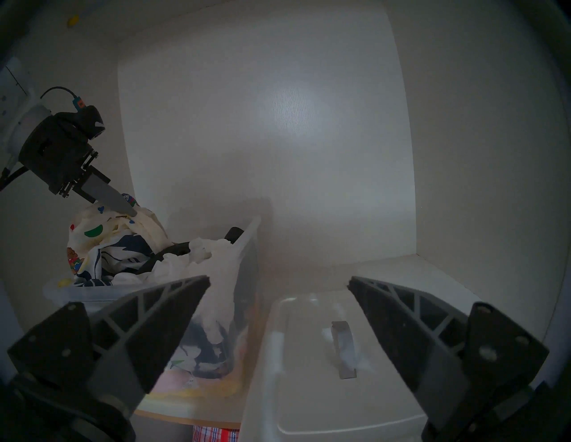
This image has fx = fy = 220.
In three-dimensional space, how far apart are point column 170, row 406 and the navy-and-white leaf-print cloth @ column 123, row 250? Roughly 25.8 cm.
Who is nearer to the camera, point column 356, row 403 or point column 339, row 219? Closer: point column 356, row 403
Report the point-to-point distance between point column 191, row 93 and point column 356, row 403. They're about 86.9 cm apart.
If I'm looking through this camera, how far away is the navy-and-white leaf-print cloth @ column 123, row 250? 29.5 cm from the camera.
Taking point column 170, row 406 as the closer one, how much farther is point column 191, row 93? Approximately 37.6 cm.
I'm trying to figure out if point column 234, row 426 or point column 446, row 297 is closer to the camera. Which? The closer one is point column 234, row 426.
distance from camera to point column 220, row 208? Roughly 73.2 cm from the viewpoint.
